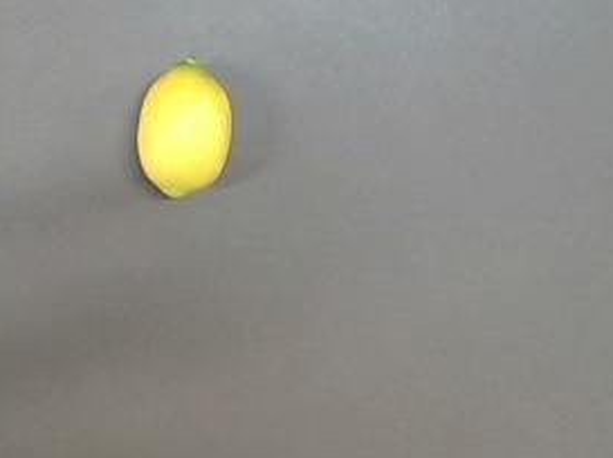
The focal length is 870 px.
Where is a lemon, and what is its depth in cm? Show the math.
Pixel: (183, 133)
Opposite edges: (184, 61), (184, 196)
Size in the image = 196 - 61 = 135 px
True size ≈ 8.8 cm
Distance from the camera = focal length * true size / size in the image = 870 * 8.8 / 135 = 56.7 cm
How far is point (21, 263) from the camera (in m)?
0.634
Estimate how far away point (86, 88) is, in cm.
61.1
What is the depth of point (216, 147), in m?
0.562
